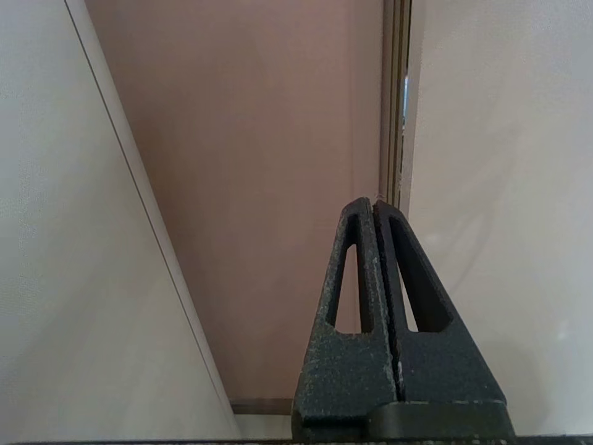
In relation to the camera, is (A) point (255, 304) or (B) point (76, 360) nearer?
(B) point (76, 360)

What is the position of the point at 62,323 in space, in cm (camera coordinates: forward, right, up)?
(36.0, -19.8, -8.6)

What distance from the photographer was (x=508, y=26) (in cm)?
33.3

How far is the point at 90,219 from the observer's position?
1.327 ft

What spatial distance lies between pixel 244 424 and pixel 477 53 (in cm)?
85.4

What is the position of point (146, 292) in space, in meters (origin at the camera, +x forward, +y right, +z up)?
(0.499, -0.178, -0.085)

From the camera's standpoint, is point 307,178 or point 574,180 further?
point 307,178

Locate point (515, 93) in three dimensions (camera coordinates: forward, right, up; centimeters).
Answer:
(36.4, 20.9, 12.4)

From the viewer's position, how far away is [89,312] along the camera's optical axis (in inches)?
15.57

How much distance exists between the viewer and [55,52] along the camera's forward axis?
1.207 ft

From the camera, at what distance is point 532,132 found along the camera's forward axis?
38.4cm

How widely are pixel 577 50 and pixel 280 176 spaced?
14.66 inches

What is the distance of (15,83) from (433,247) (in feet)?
1.40

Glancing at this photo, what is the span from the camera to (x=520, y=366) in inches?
23.22

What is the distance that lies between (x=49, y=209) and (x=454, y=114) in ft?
1.22

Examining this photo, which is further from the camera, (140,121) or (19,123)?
(140,121)

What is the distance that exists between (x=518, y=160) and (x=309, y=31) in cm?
27.3

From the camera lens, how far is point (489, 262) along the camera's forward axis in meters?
0.48

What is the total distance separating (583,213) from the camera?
1.416 ft

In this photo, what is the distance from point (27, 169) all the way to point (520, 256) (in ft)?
1.68

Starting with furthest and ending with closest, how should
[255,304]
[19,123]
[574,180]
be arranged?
[255,304] > [574,180] > [19,123]

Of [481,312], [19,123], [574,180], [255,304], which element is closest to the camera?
[19,123]

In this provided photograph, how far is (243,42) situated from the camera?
476 millimetres
